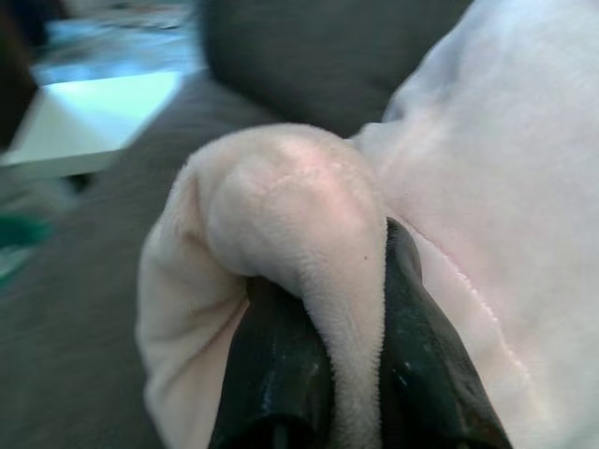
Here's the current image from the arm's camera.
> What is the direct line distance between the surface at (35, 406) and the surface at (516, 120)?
29.2 cm
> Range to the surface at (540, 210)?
9.6 cm
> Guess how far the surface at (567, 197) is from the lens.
9.4 cm
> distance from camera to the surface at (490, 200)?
10.0 cm
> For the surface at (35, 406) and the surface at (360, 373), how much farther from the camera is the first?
17.4 cm
